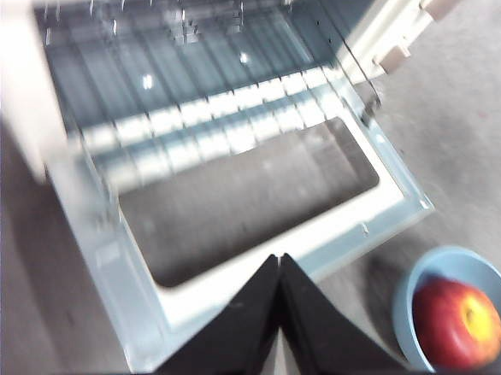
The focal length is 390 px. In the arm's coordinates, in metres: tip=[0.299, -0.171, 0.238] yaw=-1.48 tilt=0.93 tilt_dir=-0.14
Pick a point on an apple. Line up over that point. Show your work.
Apple: pixel (458, 327)
Spot straight below the gripper: (203, 347)
Offset right in the picture ~ 0.195 m
Offset up in the picture ~ 0.013 m
Picture right, in the arm's axes = (cos(yaw), sin(yaw)) = (cos(-1.48), sin(-1.48)) = (0.091, -0.996)
Picture up, in the arm's axes = (-sin(yaw), cos(yaw)) = (0.996, 0.091)
Move = offset right * picture right + offset up * picture up = 0.195 * (0.091, -0.996) + 0.013 * (0.996, 0.091) = (0.031, -0.193) m
Goal = tip + move = (0.299, -0.171) + (0.031, -0.193) = (0.330, -0.364) m
Length of the move = sqrt(0.031**2 + (-0.193)**2) = 0.195 m
Lined up before moving (within 0.02 m)? 0.195 >= 0.02, so no
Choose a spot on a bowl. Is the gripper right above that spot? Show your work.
Bowl: pixel (455, 263)
Spot straight below the gripper: (203, 347)
Offset right in the picture ~ 0.220 m
Offset up in the picture ~ 0.072 m
Picture right, in the arm's axes = (cos(yaw), sin(yaw)) = (cos(-1.48), sin(-1.48)) = (0.091, -0.996)
Picture up, in the arm's axes = (-sin(yaw), cos(yaw)) = (0.996, 0.091)
Move = offset right * picture right + offset up * picture up = 0.220 * (0.091, -0.996) + 0.072 * (0.996, 0.091) = (0.092, -0.213) m
Goal = tip + move = (0.299, -0.171) + (0.092, -0.213) = (0.391, -0.384) m
Length of the move = sqrt(0.092**2 + (-0.213)**2) = 0.232 m
Lined up (within 0.02 m)? 0.232 >= 0.02, so no
